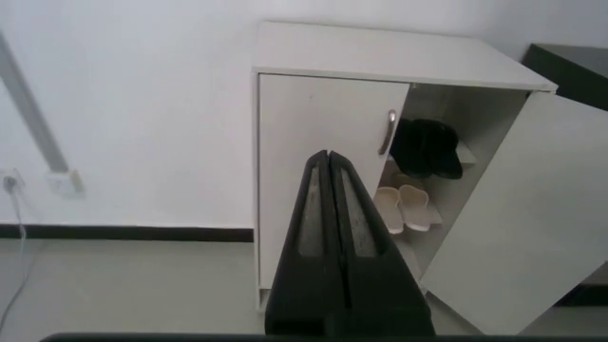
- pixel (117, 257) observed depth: 69.4 centimeters
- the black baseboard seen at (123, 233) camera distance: 70.9 centimeters
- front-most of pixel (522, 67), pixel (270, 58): pixel (270, 58)
